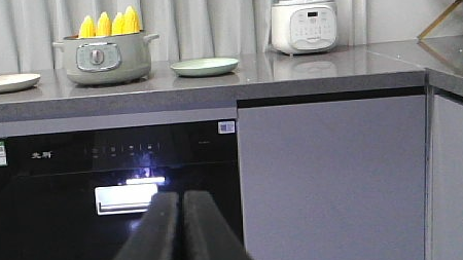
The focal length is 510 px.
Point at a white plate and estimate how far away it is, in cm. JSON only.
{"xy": [201, 67], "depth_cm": 153.4}
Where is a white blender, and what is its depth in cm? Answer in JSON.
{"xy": [304, 23], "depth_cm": 163.7}
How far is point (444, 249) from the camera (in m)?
1.256
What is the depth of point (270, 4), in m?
1.829
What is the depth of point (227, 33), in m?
1.873
